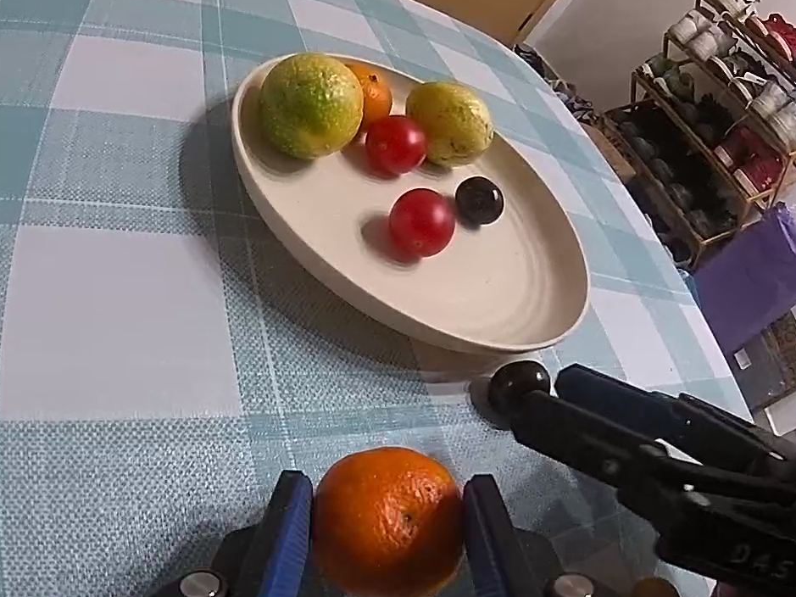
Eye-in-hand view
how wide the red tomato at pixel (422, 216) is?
2.8 centimetres wide.
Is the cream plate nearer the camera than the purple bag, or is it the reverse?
The cream plate.
